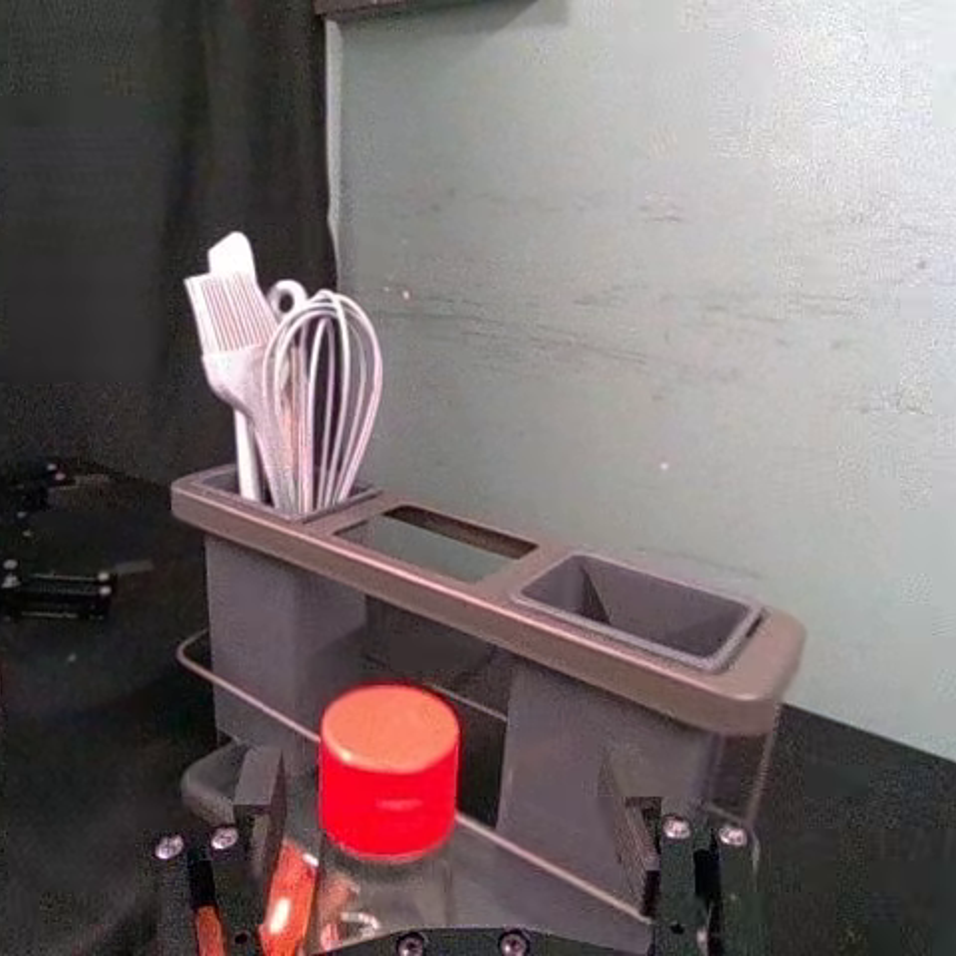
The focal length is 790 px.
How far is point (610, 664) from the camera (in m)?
0.214
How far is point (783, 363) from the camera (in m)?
0.690
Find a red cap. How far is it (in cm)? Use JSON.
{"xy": [387, 737], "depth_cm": 15.7}
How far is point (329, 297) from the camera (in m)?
0.290
